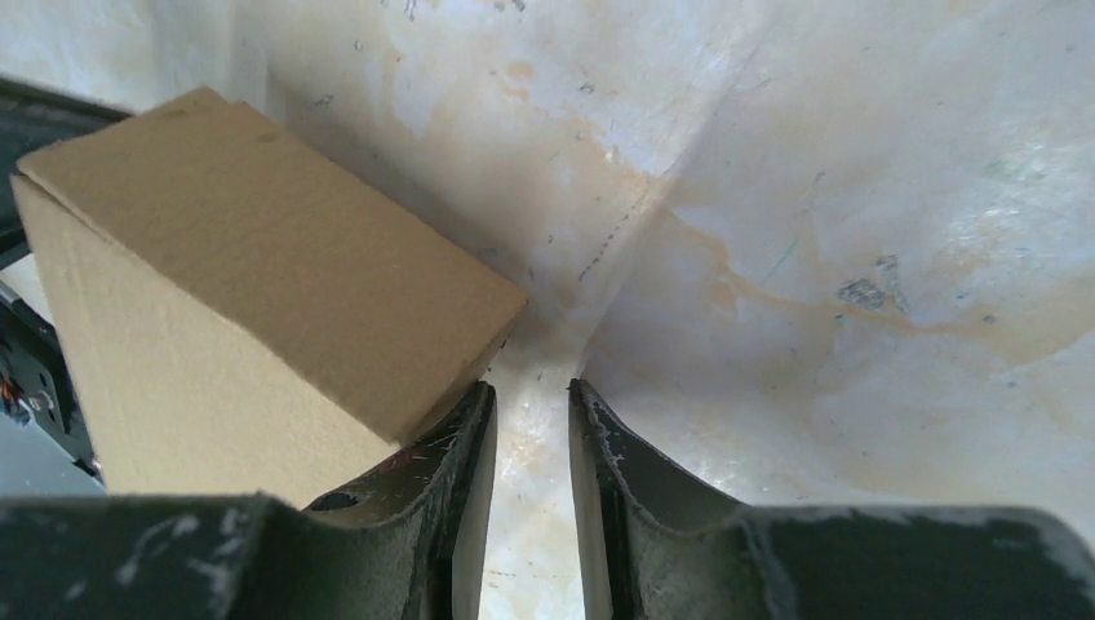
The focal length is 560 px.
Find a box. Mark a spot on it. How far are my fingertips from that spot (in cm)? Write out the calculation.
Where the fingertips would meet: at (532, 391), depth ≈ 14.9 cm
Box: at (283, 323), depth ≈ 10.8 cm
Forward = object depth − fingertip depth = 10.8 − 14.9 = -4.1 cm
Right of the fingertips ≈ -4.7 cm
Down from the fingertips ≈ -1.9 cm
Total distance = √(forward² + right² + down²) = √((-4.1)² + (-4.7)² + (-1.9)²) = 6.5 cm
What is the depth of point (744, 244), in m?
0.113
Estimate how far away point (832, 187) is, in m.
0.101
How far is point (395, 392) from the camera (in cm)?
10.8
